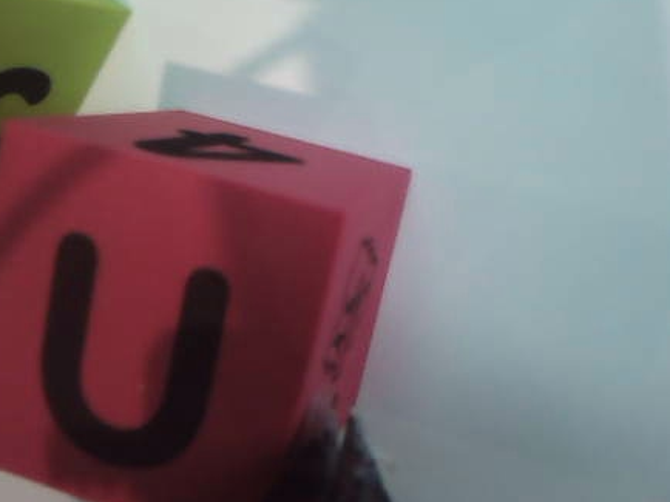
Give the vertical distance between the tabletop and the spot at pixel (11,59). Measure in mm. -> 27
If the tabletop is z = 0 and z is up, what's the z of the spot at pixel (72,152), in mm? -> 51
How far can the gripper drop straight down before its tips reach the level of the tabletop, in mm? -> 47
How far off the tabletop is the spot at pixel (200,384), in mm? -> 51
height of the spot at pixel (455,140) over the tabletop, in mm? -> 0
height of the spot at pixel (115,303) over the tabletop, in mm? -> 51
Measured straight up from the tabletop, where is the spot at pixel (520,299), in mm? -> 0
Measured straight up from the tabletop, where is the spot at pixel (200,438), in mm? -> 51
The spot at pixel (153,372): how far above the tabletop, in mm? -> 51
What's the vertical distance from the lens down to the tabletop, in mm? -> 136
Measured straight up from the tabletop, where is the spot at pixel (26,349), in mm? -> 51
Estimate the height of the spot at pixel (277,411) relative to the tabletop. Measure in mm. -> 51
